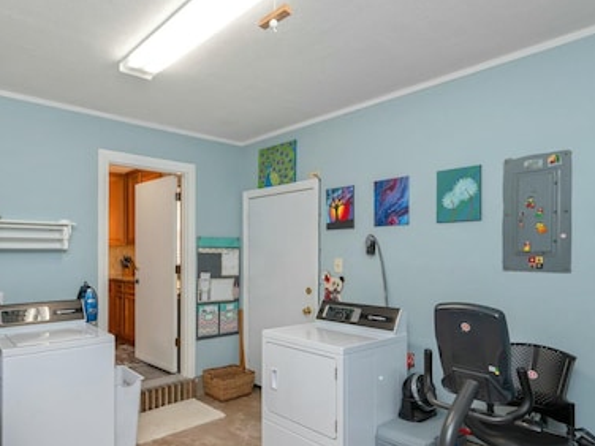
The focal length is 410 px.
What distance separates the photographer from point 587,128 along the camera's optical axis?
8.19 feet

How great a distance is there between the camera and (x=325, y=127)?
3.68m

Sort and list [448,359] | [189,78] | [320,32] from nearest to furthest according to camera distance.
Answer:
[448,359] → [320,32] → [189,78]

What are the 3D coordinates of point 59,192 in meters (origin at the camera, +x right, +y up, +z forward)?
(-1.84, 0.24, 2.95)

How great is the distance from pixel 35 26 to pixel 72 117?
119 cm

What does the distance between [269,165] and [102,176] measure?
5.21 feet

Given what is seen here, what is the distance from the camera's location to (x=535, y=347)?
2468 mm

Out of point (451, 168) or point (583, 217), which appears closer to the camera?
point (583, 217)

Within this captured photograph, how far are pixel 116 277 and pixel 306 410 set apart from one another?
394 centimetres

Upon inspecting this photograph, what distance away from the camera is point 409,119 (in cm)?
317

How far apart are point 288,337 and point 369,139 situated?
1.67m

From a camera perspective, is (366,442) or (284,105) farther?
(284,105)

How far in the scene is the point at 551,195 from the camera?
8.40 feet

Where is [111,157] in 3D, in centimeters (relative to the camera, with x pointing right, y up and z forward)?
(-156, 55, 329)

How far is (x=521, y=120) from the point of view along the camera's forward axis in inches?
106

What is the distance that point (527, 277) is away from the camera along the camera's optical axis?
2.60 m

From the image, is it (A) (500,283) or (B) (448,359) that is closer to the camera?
(B) (448,359)

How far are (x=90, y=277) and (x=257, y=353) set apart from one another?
179 centimetres

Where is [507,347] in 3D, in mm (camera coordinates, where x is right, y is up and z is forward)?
(802, -499, 1770)

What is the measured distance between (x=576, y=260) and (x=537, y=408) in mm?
816

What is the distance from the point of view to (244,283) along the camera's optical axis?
4170 millimetres

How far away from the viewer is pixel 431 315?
294cm

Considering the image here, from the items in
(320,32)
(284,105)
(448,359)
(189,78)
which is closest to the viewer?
(448,359)
